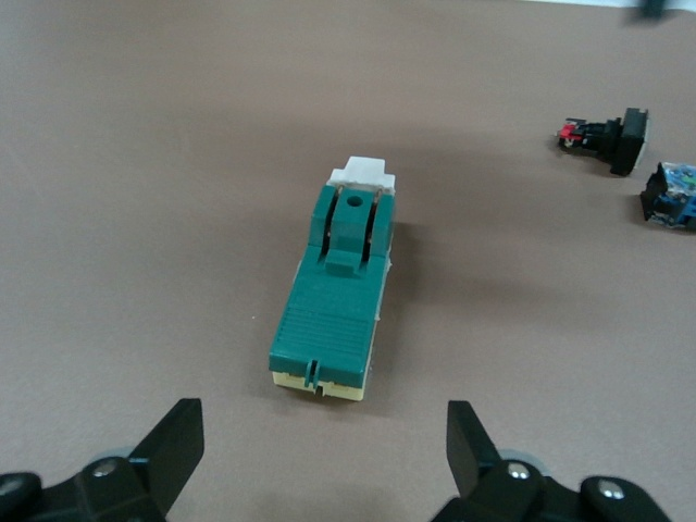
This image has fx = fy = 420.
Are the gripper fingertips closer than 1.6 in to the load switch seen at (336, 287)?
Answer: No
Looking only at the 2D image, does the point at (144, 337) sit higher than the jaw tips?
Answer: Yes
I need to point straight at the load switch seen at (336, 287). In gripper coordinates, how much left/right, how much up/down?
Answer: 0.1 in to the right and 1.9 in up
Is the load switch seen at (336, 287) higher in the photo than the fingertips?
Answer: Yes
